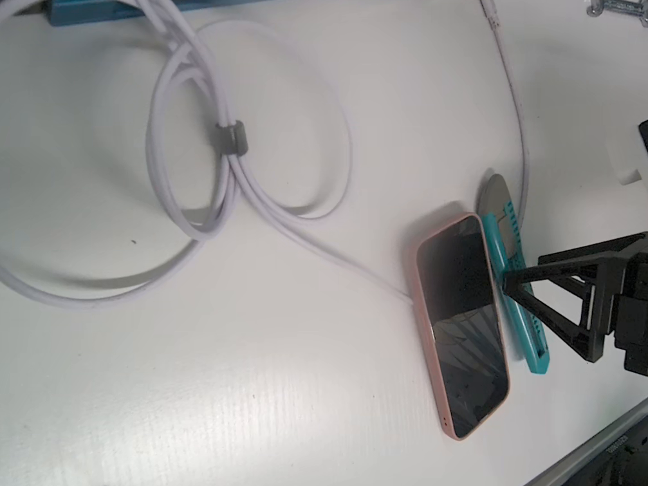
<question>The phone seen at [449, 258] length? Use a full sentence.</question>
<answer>The overall length of the phone seen at [449, 258] works out to 0.145 m.</answer>
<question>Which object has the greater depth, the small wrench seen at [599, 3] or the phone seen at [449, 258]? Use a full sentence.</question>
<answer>Of the two, the small wrench seen at [599, 3] and the phone seen at [449, 258], the farther is the small wrench.</answer>
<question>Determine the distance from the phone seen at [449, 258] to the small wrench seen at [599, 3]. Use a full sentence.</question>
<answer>The distance of the phone seen at [449, 258] from the small wrench seen at [599, 3] is about 0.322 m.</answer>
